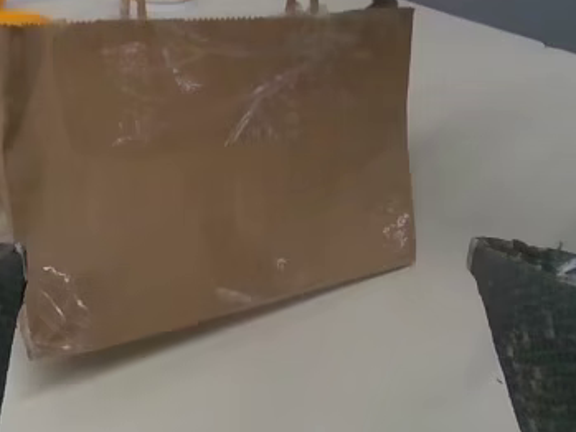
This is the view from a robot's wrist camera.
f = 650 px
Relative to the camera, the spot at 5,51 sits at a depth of 8.4 in.
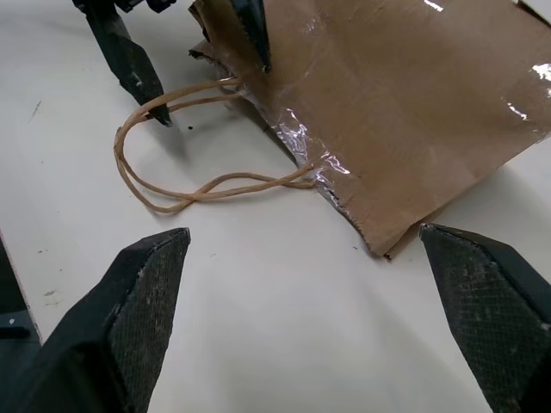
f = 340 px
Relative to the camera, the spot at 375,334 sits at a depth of 6.3 in.
